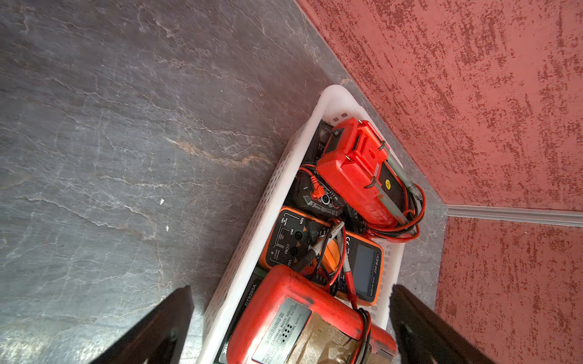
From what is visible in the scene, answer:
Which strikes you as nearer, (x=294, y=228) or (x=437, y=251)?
(x=294, y=228)

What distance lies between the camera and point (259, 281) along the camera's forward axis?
8.45 inches

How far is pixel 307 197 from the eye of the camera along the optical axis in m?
0.244

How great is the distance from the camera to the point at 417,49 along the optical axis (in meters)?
0.373

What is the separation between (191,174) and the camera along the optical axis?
24.8cm

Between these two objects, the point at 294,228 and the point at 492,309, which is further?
the point at 492,309

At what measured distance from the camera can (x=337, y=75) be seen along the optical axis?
0.414 m

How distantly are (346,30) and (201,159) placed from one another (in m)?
0.356

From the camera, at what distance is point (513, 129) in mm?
437

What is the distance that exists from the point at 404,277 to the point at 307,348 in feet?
1.618

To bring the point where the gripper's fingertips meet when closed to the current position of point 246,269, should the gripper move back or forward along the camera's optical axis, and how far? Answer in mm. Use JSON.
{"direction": "forward", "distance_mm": 81}

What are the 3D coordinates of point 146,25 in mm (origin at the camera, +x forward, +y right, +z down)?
(224, -157, -160)

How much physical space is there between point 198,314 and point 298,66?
0.373 metres

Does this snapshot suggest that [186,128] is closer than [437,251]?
Yes

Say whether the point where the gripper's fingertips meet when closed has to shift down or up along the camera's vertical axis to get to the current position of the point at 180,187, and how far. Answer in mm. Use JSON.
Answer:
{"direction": "up", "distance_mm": 43}

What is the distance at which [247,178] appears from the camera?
0.956 feet

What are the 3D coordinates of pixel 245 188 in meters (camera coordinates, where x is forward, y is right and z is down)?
(0.289, -0.062, 0.011)

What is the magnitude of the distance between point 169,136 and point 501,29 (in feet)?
1.598

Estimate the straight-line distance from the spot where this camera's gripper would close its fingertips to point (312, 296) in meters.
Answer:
0.113

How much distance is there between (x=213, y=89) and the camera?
0.872 feet

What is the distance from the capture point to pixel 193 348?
0.802 ft

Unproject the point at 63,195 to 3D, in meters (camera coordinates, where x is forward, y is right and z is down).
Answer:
(0.184, -0.203, 0.012)

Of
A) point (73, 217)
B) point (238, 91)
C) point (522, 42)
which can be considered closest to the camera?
point (73, 217)

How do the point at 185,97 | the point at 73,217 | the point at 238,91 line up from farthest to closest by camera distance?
1. the point at 238,91
2. the point at 185,97
3. the point at 73,217

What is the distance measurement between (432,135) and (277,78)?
1.470 feet

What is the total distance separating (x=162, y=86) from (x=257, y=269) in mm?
220

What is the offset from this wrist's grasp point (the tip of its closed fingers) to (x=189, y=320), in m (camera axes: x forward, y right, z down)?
(0.000, -0.047, 0.011)
